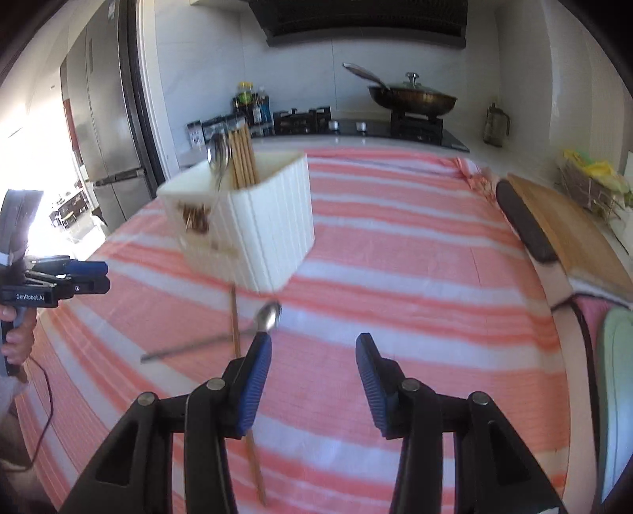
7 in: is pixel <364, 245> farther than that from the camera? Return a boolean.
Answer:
true
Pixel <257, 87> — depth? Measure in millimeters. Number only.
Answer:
984
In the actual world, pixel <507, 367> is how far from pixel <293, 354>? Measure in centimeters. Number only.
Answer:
21.5
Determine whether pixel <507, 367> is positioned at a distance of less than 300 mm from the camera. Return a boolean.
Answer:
true
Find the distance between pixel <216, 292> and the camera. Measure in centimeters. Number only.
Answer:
28.1
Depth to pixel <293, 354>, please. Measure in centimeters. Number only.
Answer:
21.6
